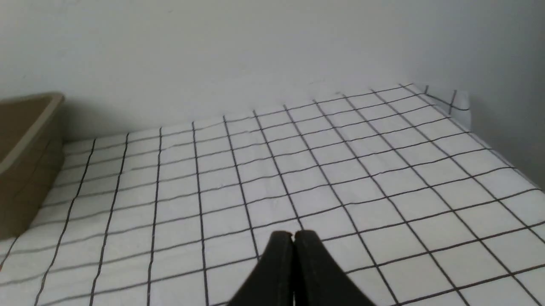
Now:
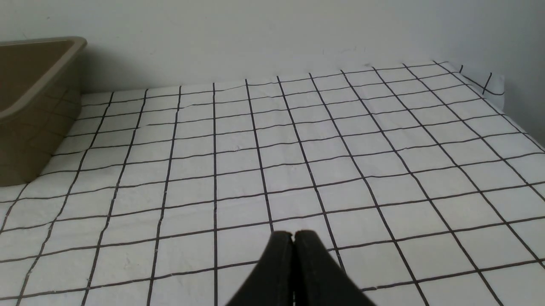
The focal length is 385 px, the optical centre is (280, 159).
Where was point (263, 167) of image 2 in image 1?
[246, 203]
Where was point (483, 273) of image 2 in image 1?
[460, 291]
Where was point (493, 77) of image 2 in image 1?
[458, 94]
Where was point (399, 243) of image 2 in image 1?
[381, 267]
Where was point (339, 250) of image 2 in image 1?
hidden
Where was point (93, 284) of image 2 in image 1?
out of view
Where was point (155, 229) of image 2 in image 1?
[146, 273]
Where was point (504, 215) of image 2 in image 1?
[477, 232]
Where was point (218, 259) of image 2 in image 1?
[209, 299]
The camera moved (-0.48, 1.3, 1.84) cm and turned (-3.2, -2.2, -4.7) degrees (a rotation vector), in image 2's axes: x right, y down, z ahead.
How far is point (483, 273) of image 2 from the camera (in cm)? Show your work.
Same point in image 1: (460, 291)
Lens distortion: small
Corrected for the turn = (460, 291) rotated by (3.2, 2.2, 4.7) degrees = (464, 284)
Parallax in x = 464 − 483 = -19 px
Pixels from centre = 464 − 280 = 184 px
Depth = (focal length × move right − pixels from centre × move ahead) ÷ parallax = (385 × (-0.48) − 184 × 1.84) ÷ (-19) = (-184.8 − 338.56) ÷ (-19) = -523.36 ÷ (-19) = 27.5 cm
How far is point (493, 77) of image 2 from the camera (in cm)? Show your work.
Same point in image 1: (458, 94)
Lens distortion: small
Corrected for the turn = (458, 94) rotated by (3.2, 2.2, 4.7) degrees = (484, 86)
Parallax in x = 484 − 493 = -9 px, too small to triangulate
Depth ≈ 60.5 cm
